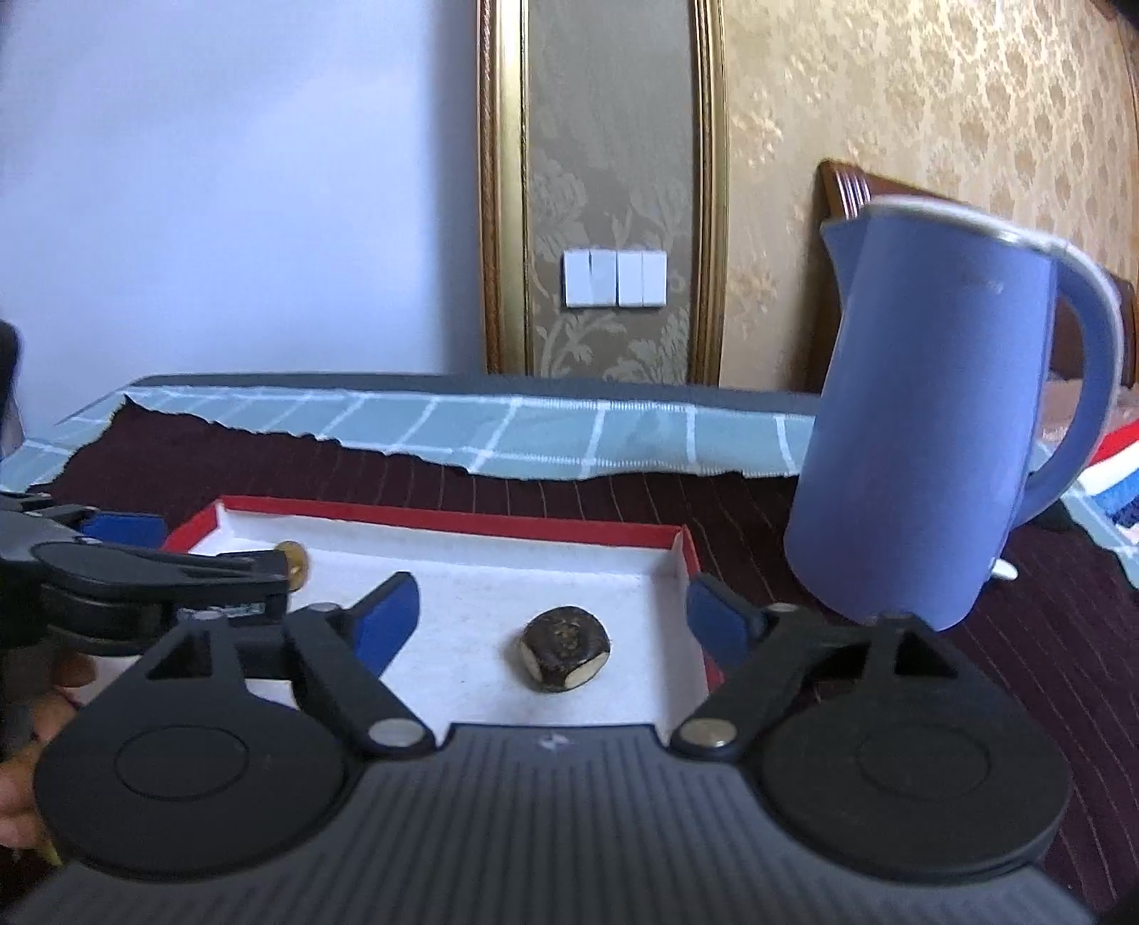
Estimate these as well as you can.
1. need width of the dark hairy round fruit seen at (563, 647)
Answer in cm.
4.0 centimeters
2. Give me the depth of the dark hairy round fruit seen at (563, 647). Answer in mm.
227 millimeters
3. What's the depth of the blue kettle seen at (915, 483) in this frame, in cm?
22.4 centimeters
